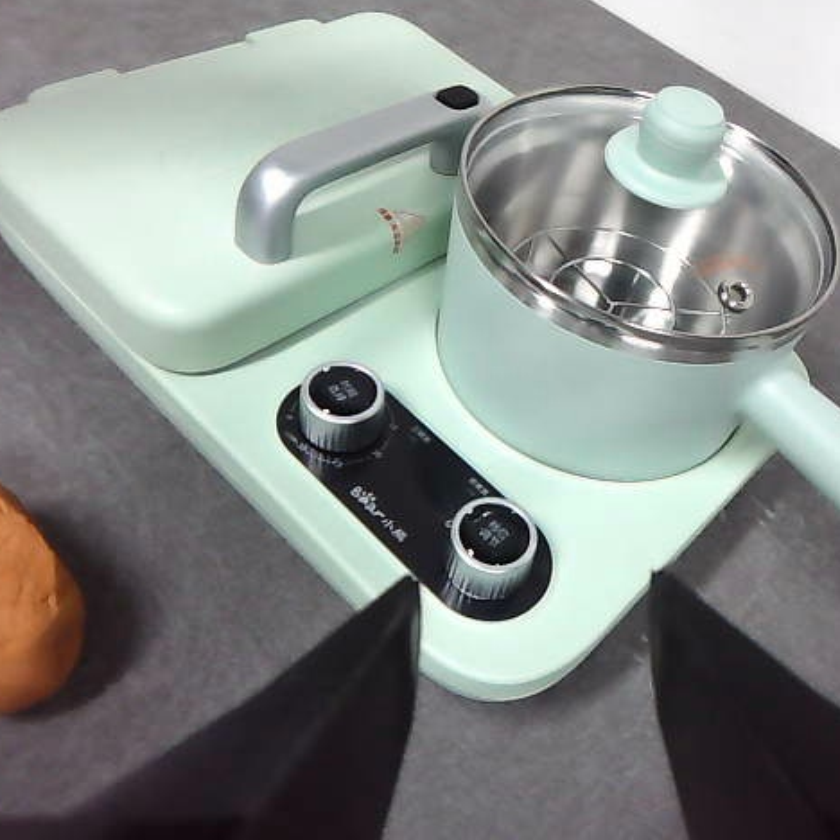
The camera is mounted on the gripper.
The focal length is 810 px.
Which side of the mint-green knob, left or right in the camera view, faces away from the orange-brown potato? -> Right
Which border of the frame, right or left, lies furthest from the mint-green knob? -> Left
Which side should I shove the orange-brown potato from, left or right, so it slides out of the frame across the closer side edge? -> Right
